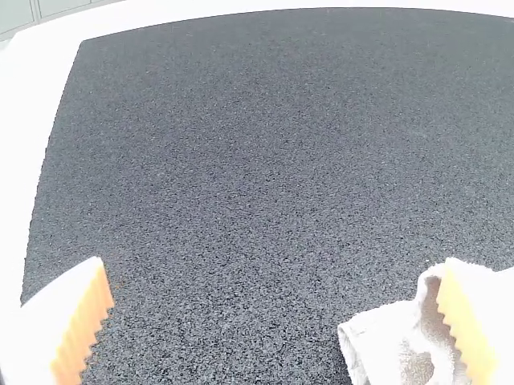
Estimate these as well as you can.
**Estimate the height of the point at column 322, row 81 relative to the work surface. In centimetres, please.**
0.0 cm.

